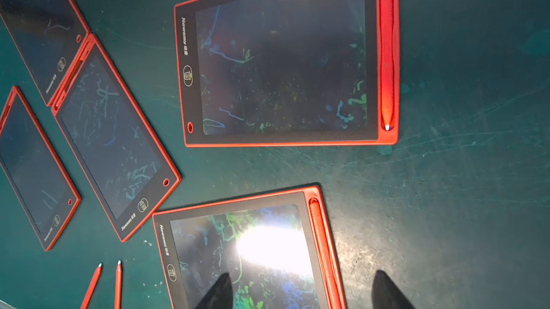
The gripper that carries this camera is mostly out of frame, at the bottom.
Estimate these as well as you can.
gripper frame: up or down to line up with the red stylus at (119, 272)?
down
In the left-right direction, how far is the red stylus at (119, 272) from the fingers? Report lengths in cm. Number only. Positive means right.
-25.6
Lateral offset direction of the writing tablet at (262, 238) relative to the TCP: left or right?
left
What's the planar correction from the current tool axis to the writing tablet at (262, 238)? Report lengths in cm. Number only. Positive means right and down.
-4.1, 9.5
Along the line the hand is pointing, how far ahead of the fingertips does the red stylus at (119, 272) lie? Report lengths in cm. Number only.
16.9
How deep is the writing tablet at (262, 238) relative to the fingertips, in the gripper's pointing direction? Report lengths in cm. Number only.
12.5
